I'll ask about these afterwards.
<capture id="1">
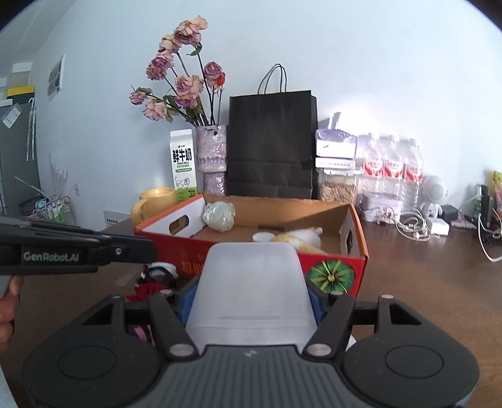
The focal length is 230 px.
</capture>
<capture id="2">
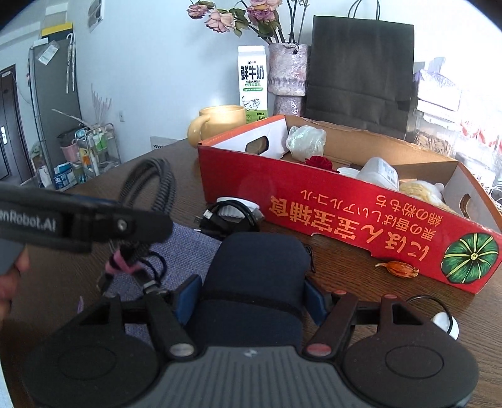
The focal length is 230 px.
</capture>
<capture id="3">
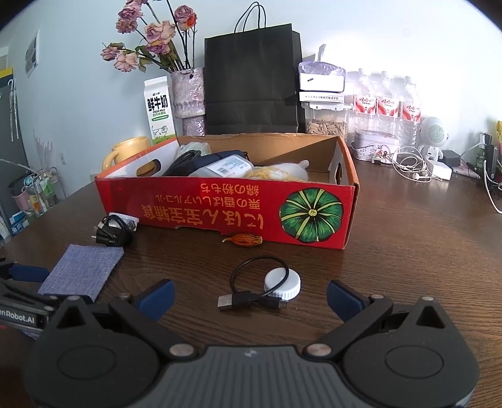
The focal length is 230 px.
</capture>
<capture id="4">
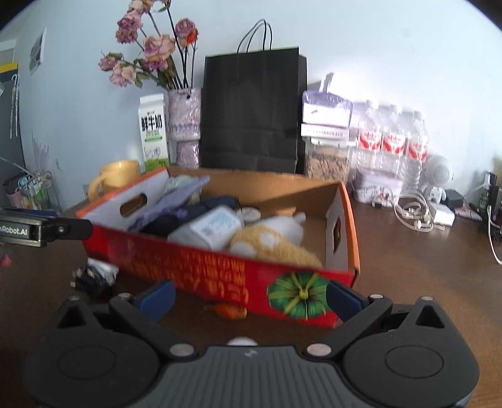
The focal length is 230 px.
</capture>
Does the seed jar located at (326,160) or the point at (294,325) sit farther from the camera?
Of the seed jar located at (326,160) and the point at (294,325), the camera is farther from the seed jar located at (326,160).
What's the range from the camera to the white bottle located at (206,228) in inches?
Measured from the camera, the white bottle located at (206,228) is 8.8 in away.
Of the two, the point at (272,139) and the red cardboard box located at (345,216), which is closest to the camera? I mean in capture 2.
Out of the point at (272,139) and the red cardboard box located at (345,216), closest to the camera is the red cardboard box located at (345,216).
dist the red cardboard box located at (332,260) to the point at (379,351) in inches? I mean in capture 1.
In the real scene, the red cardboard box located at (332,260) and the point at (379,351) are separated by 7.9 in, point to point.
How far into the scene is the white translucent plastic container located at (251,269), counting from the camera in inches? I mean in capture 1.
The estimated depth of the white translucent plastic container located at (251,269) from the camera is 4.6 in.
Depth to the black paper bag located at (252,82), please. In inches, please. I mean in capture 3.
The black paper bag located at (252,82) sits 19.8 in from the camera.
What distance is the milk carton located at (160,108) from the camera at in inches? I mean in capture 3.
From where the picture was taken, the milk carton located at (160,108) is about 22.5 in away.
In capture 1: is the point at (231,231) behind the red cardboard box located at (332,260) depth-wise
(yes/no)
yes
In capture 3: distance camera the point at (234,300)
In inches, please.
The estimated depth of the point at (234,300) from the camera is 6.9 in.
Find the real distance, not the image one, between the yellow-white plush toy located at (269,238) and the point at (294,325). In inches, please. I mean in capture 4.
The yellow-white plush toy located at (269,238) and the point at (294,325) are 3.5 in apart.
